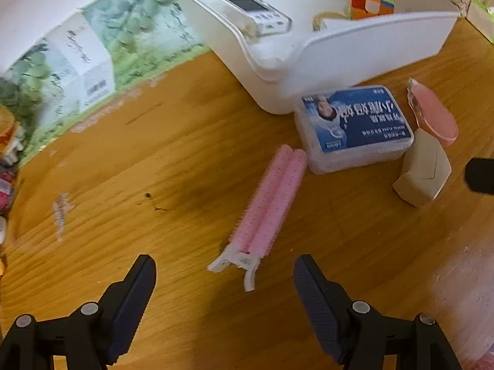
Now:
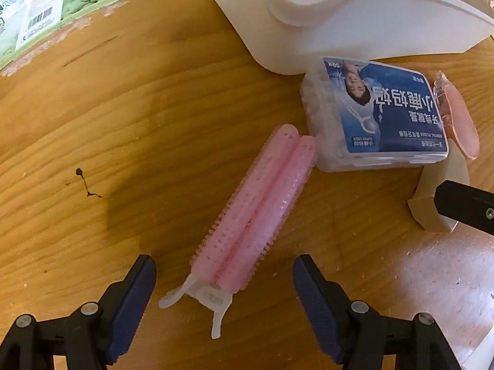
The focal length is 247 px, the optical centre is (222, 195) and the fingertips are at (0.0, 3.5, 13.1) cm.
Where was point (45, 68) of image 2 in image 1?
[110, 126]
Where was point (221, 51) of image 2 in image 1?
[237, 105]
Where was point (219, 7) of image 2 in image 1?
[231, 72]
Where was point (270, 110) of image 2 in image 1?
[274, 140]
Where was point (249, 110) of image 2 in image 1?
[260, 142]
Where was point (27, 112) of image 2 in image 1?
[100, 157]
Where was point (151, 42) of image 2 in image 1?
[188, 105]
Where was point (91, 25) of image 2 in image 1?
[142, 94]
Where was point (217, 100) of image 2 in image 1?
[237, 139]
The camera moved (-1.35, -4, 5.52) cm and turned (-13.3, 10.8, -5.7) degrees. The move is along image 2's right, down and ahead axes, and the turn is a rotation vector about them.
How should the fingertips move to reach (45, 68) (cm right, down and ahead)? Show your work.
Same point in image 1: (110, 126)
Lens distortion: too large to triangulate
Depth by eye: about 14.1 cm
Right of the camera: about -14.5 cm
Down from the camera: about -10.4 cm
From the fingertips = (right, down, depth) - fingertips = (-14.5, -10.4, 14.1) - (0.0, 3.5, 13.1) = (-14.5, -13.9, 1.0) cm
Would closing now pinch that exact spot? no
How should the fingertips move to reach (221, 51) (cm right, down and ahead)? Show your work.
Same point in image 1: (237, 105)
Lens distortion: too large to triangulate
Depth by eye: about 14.1 cm
Right of the camera: about -0.1 cm
Down from the camera: about -9.4 cm
From the fingertips = (right, down, depth) - fingertips = (-0.1, -9.4, 14.1) - (0.0, 3.5, 13.1) = (-0.1, -12.9, 1.0) cm
Would closing now pinch that exact spot? no
